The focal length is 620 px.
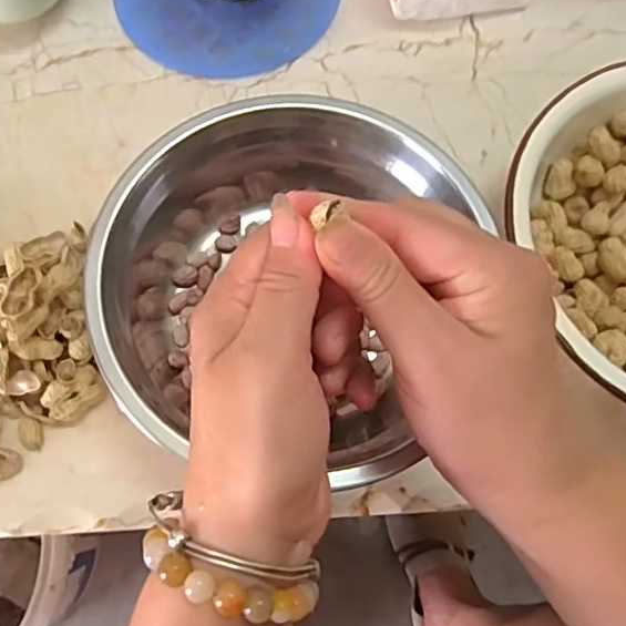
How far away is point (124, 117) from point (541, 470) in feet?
1.022

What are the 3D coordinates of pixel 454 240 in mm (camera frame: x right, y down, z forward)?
(45, -24, 210)

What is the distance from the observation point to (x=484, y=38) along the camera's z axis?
16.65 inches

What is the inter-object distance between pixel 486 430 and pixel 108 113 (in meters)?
0.305

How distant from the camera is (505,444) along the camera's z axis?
0.206 metres

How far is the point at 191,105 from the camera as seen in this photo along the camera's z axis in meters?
0.390

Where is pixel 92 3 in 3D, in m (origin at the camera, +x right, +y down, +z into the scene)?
(-0.153, -0.213, 0.408)

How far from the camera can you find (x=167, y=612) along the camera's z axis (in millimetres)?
192

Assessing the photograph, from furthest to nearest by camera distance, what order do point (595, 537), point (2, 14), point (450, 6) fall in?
point (450, 6) → point (2, 14) → point (595, 537)

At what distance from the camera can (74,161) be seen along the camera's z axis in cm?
37.1

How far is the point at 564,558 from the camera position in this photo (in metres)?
0.222

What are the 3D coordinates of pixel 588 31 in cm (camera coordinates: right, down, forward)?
(17.6, -18.4, 43.0)

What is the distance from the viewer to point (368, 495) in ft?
1.068

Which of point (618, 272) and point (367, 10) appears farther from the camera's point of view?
point (367, 10)

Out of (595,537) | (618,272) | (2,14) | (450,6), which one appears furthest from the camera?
(450,6)

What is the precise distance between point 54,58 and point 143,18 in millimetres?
66

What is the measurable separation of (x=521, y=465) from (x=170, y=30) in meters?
0.347

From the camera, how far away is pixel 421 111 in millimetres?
401

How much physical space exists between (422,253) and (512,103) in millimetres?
245

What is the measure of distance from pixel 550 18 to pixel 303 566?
1.270 ft

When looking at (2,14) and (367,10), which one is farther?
(367,10)

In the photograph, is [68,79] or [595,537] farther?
[68,79]

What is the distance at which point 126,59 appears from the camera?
1.300ft
